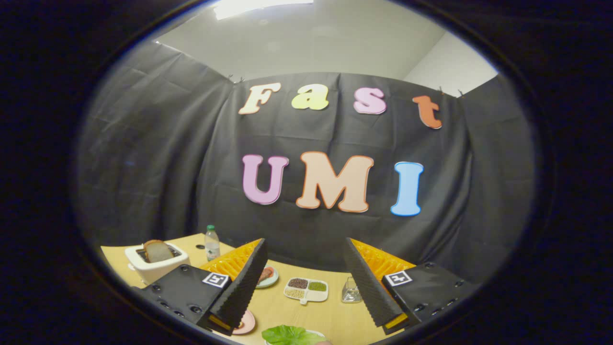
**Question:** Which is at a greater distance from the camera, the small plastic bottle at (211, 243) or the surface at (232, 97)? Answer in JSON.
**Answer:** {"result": "surface at (232, 97)"}

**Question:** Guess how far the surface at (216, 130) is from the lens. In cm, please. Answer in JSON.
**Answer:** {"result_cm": 88.1}

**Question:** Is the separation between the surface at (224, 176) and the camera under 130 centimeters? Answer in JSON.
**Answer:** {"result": true}

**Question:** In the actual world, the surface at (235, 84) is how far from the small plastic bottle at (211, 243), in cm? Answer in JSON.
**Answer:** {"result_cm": 126.9}

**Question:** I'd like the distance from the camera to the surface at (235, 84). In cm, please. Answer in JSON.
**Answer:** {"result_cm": 92.9}

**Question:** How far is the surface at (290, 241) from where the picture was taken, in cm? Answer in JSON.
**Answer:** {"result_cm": 74.2}

